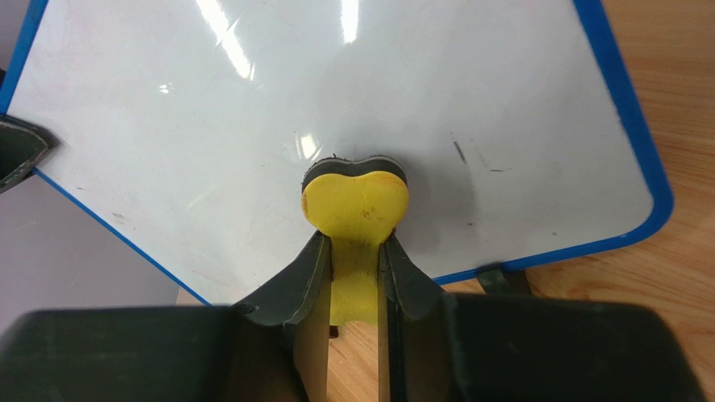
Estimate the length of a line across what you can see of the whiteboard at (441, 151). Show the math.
Real size ≈ 29.4 cm
Endpoints: (54, 151), (655, 151)
Size in the image = 655 − 54 = 601 px
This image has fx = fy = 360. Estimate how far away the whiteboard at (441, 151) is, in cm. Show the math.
Distance from the camera = focal length × real size / size in the image = 360 × 29.4 / 601 = 17.6 cm
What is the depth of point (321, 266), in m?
0.110
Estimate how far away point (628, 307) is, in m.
0.034
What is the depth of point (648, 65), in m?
0.164
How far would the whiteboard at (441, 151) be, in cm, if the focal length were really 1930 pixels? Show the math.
Distance from the camera = focal length × real size / size in the image = 1930 × 29.4 / 601 = 94.4 cm
